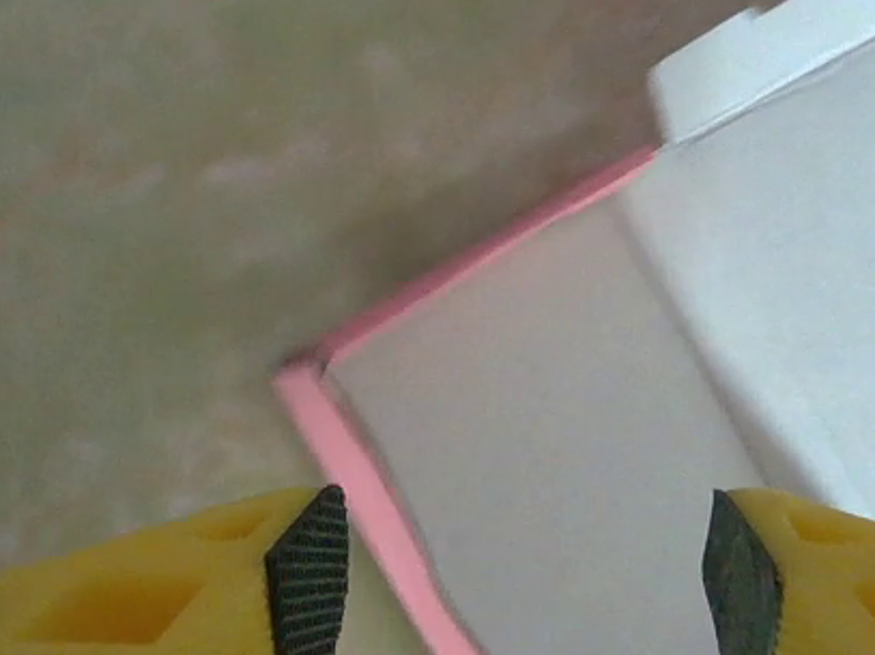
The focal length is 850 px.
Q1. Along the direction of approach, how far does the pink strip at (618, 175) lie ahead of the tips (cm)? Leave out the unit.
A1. 18.6

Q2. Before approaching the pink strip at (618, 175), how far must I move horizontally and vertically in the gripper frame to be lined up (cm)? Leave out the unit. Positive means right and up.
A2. [2.9, -5.5]

